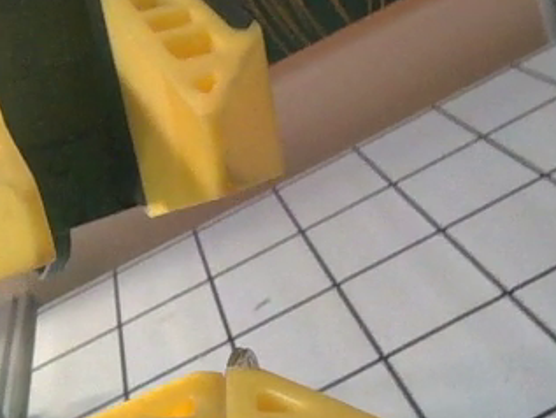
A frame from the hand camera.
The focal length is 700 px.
Prompt: Camera distance of the spot at pixel (197, 9)?
(a) 15.0 centimeters
(b) 28.5 centimeters
(c) 4.2 centimeters
(d) 7.9 centimeters
Response: a

Prompt: Camera distance of the spot at pixel (439, 367)?
(a) 73.5 centimeters
(b) 48.9 centimeters
(c) 110.4 centimeters
(d) 165.9 centimeters
Response: b

Prompt: Camera distance of the spot at pixel (167, 111)?
(a) 13.7 centimeters
(b) 8.8 centimeters
Response: a

Prompt: Camera distance of the spot at pixel (470, 417)?
(a) 80.9 centimeters
(b) 263.4 centimeters
(c) 146.0 centimeters
(d) 44.8 centimeters
Response: d

Prompt: Camera distance of the spot at pixel (462, 78)?
(a) 53.2 centimeters
(b) 84.9 centimeters
Response: b

Prompt: Camera distance of the spot at pixel (18, 190)?
(a) 23.0 centimeters
(b) 10.5 centimeters
Response: b

Prompt: Depth reading at the spot at pixel (446, 190)?
(a) 131.3 centimeters
(b) 65.0 centimeters
Response: b

Prompt: I need the actual distance from the spot at pixel (18, 190) to the spot at pixel (470, 417), not the on-screen one.
(a) 22.5 centimeters
(b) 39.9 centimeters
Response: b

